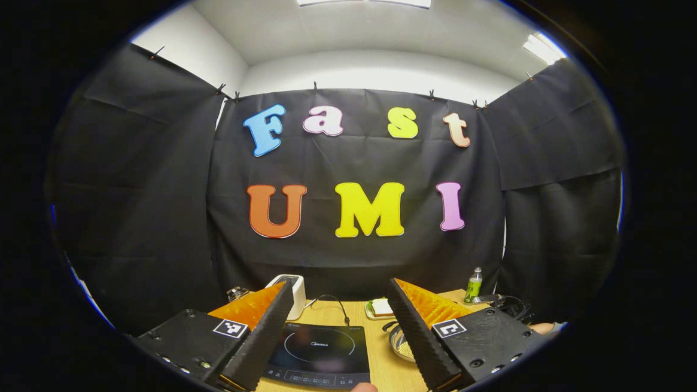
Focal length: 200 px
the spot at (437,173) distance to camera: 1.02 m.
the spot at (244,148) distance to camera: 0.97 m.
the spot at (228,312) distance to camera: 0.08 m.
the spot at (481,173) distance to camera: 1.03 m.
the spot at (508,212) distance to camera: 0.94 m.
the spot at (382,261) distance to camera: 0.92 m.
